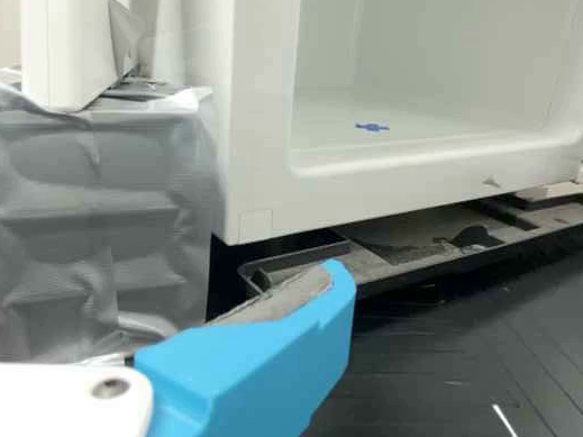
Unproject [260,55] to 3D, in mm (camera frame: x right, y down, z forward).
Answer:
(-14, -72, 215)

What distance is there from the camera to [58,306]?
0.201 meters

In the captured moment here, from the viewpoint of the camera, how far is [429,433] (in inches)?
7.61

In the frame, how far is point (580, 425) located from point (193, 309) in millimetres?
164

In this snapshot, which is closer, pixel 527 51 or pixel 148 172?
pixel 148 172

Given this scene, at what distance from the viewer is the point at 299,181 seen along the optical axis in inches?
9.79

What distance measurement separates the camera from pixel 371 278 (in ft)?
0.800

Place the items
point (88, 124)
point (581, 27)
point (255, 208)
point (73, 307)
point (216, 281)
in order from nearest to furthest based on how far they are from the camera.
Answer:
point (88, 124) → point (73, 307) → point (255, 208) → point (216, 281) → point (581, 27)

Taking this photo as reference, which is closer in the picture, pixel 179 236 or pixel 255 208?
pixel 179 236

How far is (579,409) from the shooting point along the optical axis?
210 millimetres

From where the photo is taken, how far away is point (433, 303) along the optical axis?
0.911 feet

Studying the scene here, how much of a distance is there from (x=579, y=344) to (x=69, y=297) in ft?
0.791

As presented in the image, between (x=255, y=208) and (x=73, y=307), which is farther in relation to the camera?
(x=255, y=208)

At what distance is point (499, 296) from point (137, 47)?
24.8 centimetres

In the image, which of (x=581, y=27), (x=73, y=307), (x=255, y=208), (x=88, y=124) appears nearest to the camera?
(x=88, y=124)

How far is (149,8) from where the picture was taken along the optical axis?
0.901 ft

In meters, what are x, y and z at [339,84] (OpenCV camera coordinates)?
(0.056, -0.156, 0.571)

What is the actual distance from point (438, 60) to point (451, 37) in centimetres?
2.2

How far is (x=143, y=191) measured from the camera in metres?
0.197

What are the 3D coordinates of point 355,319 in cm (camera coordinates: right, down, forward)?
(3.3, 5.3, 25.8)

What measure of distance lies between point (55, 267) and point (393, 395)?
0.149 meters

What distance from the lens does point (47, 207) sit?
186mm

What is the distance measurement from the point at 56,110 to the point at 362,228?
199mm
